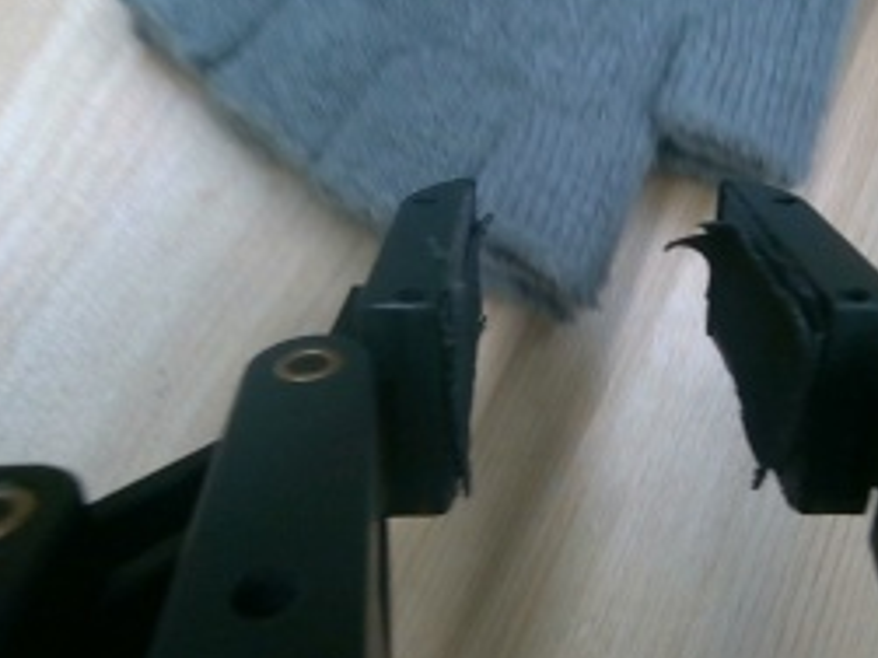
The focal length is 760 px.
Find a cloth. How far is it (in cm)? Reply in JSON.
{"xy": [501, 12], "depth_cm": 14.3}
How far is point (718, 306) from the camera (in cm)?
10.7
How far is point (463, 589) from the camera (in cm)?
12.3
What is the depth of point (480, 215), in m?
0.128
